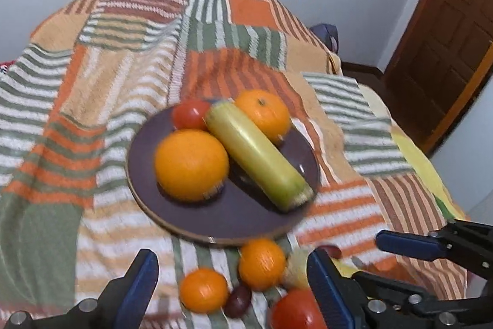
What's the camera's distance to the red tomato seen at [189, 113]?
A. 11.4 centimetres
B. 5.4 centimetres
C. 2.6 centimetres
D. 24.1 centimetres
D

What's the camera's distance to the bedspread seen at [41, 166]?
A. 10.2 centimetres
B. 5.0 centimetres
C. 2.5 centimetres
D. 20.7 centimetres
D

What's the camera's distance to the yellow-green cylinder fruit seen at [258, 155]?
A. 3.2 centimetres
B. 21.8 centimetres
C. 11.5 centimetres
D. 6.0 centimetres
B

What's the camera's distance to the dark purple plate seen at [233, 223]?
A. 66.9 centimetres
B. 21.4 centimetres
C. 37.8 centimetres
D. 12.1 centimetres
B

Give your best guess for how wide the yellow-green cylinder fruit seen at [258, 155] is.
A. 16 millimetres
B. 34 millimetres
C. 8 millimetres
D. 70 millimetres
B

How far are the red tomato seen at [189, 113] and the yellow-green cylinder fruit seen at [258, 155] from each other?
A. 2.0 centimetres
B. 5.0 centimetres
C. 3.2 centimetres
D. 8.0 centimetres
D

